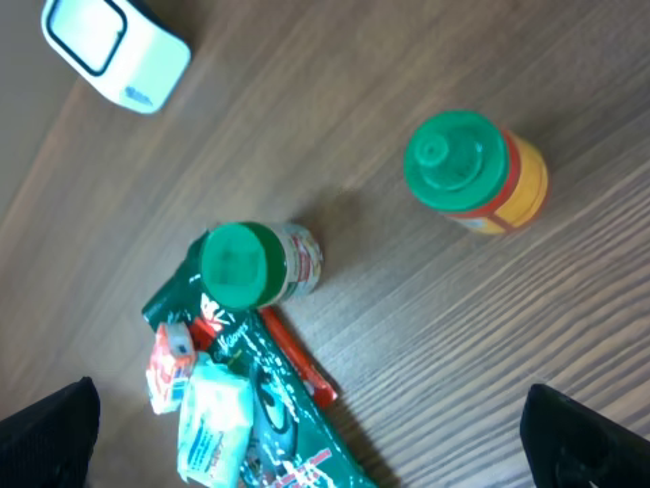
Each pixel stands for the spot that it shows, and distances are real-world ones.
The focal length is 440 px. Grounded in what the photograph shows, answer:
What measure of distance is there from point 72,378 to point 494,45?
61.6 cm

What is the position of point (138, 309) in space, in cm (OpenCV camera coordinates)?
(-21.6, 7.6, 50.3)

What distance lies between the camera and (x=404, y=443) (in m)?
0.349

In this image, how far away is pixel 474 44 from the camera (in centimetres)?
31.6

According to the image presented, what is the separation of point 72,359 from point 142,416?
0.150m

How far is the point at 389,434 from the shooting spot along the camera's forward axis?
0.355 metres

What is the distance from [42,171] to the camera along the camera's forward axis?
1.961 feet

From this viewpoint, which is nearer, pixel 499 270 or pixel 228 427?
pixel 499 270

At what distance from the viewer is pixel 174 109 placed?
1.531 feet

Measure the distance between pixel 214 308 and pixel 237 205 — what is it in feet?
0.333

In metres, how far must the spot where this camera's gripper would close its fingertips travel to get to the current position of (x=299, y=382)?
0.290

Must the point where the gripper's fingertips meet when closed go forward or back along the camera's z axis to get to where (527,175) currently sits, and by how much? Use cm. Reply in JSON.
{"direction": "forward", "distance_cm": 12.4}

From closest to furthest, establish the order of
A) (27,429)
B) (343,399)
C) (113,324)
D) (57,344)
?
1. (27,429)
2. (343,399)
3. (113,324)
4. (57,344)

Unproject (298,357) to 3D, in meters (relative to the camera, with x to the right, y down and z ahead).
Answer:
(-0.023, 0.099, 0.384)

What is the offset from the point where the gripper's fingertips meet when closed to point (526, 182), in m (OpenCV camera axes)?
(0.103, -0.065, 0.125)

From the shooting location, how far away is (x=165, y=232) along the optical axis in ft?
1.564

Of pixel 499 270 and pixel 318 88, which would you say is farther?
pixel 318 88

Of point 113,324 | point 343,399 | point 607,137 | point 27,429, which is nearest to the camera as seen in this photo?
point 27,429

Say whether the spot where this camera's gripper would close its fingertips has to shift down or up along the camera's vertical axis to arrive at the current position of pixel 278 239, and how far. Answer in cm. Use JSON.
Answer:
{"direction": "up", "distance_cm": 3.8}

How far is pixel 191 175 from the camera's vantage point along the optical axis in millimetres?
456

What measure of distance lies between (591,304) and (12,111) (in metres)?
0.651

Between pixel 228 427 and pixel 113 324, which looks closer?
pixel 228 427

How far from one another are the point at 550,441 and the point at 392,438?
29.4 centimetres

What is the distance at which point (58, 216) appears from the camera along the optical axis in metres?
0.579

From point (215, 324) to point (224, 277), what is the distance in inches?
4.39

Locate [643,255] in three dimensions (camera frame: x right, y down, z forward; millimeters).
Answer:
(194, 7, 272)

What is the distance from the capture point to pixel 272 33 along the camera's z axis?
1.316 feet
